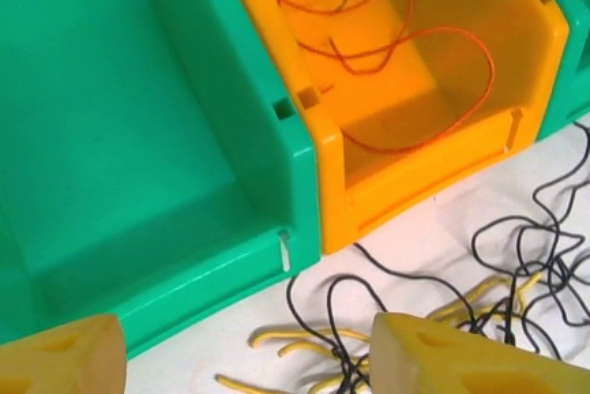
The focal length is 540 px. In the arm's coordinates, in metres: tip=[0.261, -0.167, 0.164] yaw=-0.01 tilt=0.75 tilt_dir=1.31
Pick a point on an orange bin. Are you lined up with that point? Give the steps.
Orange bin: pixel (414, 173)
Spot straight below the gripper: (179, 317)
Error right in the picture ~ 0.096 m
Error up in the picture ~ 0.056 m
Picture right, in the arm's axes = (cos(yaw), sin(yaw)) = (cos(-0.01), sin(-0.01)) = (1.000, -0.010)
Picture up, in the arm's axes = (-sin(yaw), cos(yaw)) = (0.010, 1.000)
Move = error right * picture right + error up * picture up = 0.096 * (1.000, -0.010) + 0.056 * (0.010, 1.000) = (0.097, 0.055) m
Goal = tip + move = (0.261, -0.167) + (0.097, 0.055) = (0.358, -0.112) m
Distance to move = sqrt(0.097**2 + 0.055**2) = 0.112 m
Lined up (within 0.02 m)? 0.112 >= 0.02, so no
